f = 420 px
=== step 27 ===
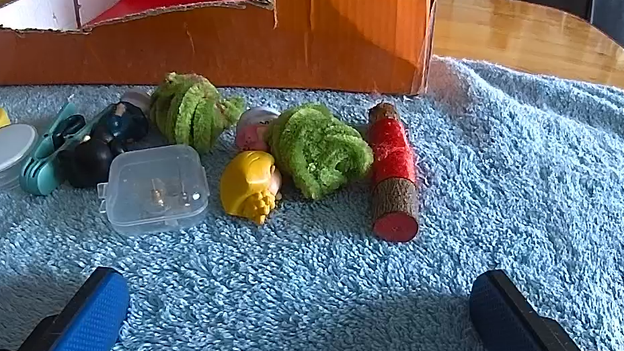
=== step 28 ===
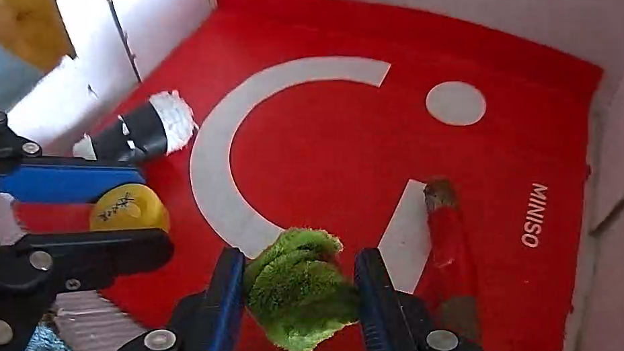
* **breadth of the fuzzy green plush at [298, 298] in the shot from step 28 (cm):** 2.8
